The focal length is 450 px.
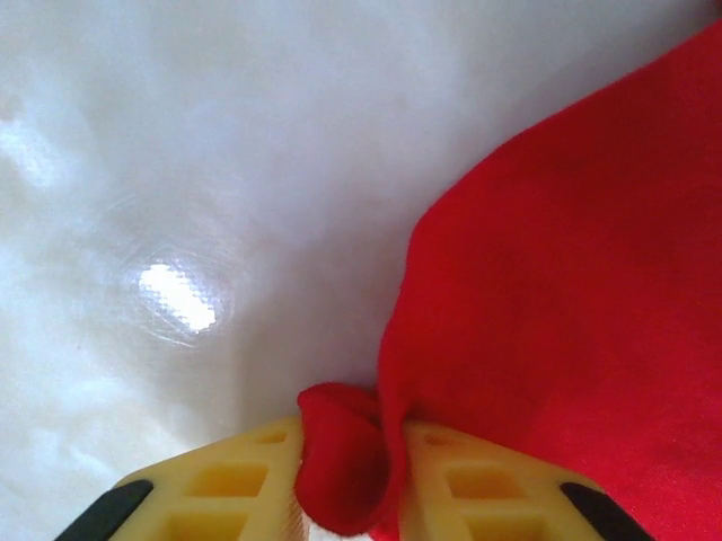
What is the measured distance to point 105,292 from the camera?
3.28 inches

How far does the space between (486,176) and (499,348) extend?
0.104ft

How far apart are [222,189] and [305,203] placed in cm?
1.5

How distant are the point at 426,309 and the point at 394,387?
16mm

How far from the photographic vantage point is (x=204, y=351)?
0.285 ft

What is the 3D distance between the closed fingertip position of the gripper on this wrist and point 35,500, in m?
0.072

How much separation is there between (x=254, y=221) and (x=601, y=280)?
0.063m

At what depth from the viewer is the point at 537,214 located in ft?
0.250

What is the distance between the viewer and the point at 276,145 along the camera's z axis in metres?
0.077

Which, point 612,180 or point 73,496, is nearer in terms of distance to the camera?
point 612,180

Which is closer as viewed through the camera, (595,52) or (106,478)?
(595,52)

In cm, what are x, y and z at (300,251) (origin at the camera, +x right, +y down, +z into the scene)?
(-1.0, -0.4, 8.2)

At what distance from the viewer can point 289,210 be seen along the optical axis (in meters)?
0.080

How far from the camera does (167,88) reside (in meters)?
0.074

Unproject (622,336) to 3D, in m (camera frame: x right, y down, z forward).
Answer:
(0.050, 0.012, 0.082)

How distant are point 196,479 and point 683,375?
0.089 m

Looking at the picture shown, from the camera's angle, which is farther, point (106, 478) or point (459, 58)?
point (106, 478)

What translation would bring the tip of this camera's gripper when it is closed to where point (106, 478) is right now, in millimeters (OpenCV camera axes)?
(-54, 10, 1)

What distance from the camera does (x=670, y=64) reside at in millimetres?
68

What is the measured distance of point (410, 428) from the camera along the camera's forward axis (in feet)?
0.269

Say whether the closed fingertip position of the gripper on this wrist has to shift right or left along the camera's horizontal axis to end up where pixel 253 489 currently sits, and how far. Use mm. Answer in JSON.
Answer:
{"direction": "left", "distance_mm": 18}

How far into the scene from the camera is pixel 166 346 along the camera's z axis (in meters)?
0.086

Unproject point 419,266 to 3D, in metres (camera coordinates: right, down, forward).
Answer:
(0.012, -0.001, 0.079)
